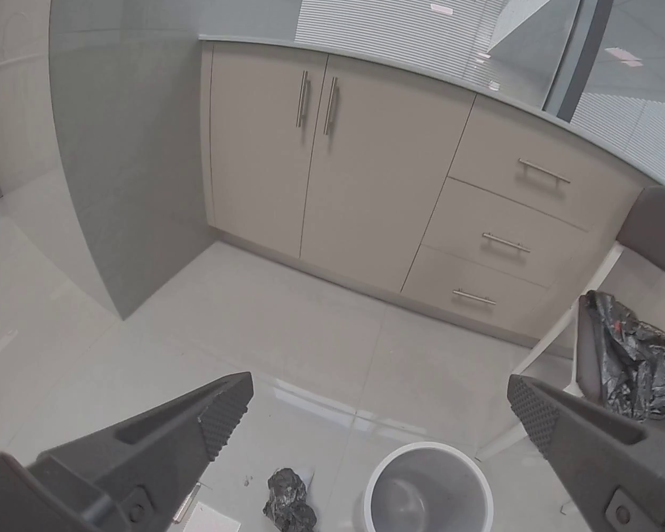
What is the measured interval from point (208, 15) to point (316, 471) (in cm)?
125.6

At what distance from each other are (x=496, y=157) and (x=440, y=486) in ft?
2.533

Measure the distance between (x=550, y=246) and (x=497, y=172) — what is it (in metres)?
0.282

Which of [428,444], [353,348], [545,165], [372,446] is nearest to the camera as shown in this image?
[428,444]

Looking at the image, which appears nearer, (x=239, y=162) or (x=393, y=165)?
(x=393, y=165)

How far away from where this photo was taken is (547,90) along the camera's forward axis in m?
0.765

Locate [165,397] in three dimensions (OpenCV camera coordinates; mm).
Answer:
(-454, 352, 654)

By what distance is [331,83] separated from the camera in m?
0.598

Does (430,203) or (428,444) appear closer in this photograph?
(428,444)

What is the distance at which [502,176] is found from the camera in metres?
0.579

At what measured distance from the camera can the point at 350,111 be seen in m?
0.630

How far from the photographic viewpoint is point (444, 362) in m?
0.860

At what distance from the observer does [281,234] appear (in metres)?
0.952

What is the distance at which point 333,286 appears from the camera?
1076 mm

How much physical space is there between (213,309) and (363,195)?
618 mm

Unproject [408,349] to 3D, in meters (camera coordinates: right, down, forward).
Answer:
(0.249, 0.287, 0.886)

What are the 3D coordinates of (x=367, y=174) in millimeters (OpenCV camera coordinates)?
(93, -248, 715)

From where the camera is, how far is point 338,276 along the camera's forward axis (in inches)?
41.15

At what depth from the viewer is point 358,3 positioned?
0.841 metres

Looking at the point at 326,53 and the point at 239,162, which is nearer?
the point at 326,53

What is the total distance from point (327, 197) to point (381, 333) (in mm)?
491

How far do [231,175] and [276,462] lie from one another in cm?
84.5

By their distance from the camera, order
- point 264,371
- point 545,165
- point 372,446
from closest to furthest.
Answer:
point 545,165
point 372,446
point 264,371
